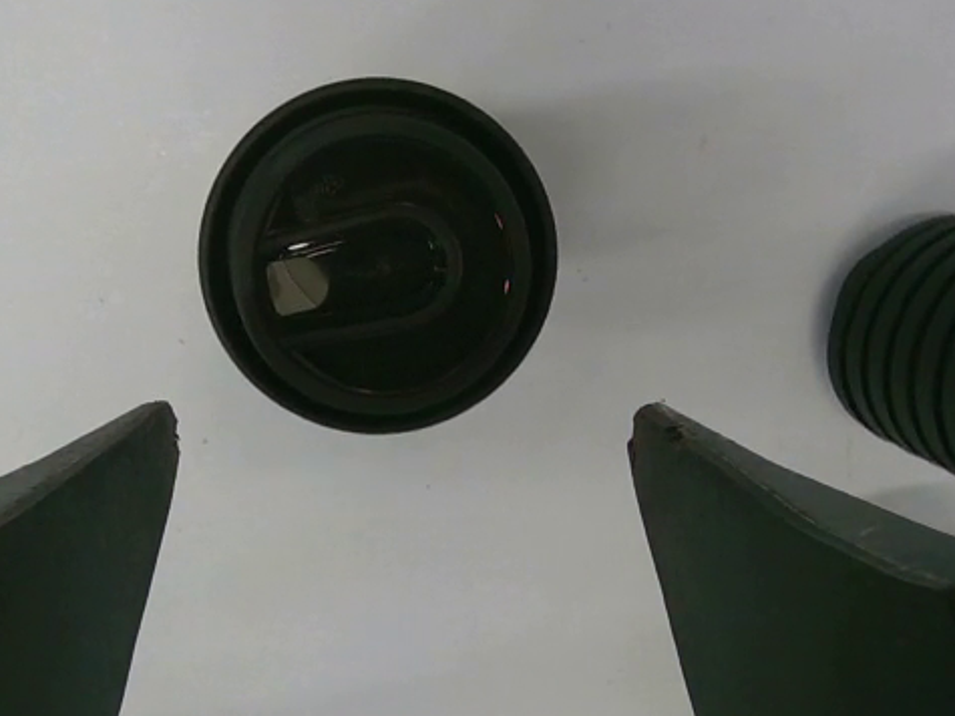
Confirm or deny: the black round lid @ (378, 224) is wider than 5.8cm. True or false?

True.

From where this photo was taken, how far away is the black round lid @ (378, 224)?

18.5cm or so.

